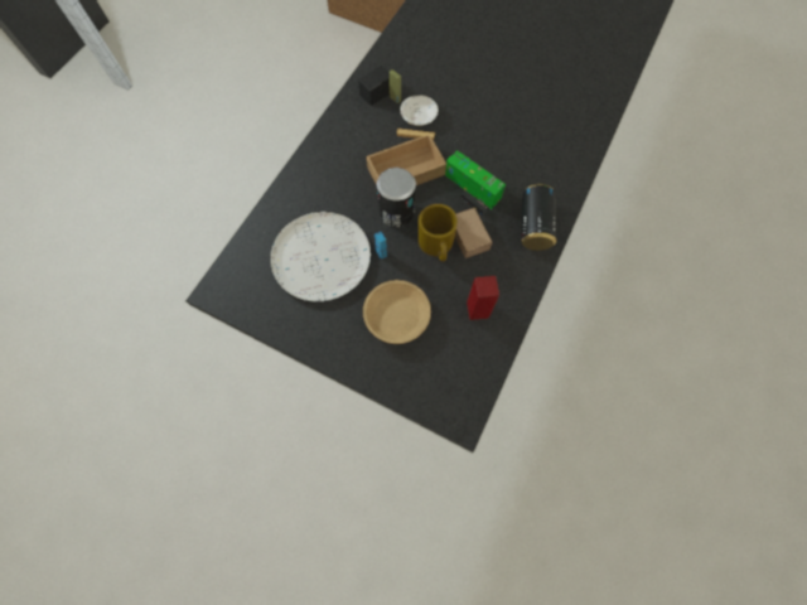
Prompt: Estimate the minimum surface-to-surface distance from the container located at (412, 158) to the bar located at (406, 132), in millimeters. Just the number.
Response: 18

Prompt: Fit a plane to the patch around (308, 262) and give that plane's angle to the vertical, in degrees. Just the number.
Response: 90

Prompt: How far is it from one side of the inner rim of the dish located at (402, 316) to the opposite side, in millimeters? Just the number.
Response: 119

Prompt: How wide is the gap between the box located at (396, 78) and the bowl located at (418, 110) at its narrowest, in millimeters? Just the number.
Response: 22

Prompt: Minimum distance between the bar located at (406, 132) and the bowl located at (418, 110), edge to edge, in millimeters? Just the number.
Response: 13

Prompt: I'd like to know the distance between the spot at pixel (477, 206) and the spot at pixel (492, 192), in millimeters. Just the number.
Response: 45

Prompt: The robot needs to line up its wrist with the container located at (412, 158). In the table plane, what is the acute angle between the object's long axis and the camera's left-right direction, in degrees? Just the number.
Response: 24

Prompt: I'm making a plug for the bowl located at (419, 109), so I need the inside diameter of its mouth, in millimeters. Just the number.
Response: 78

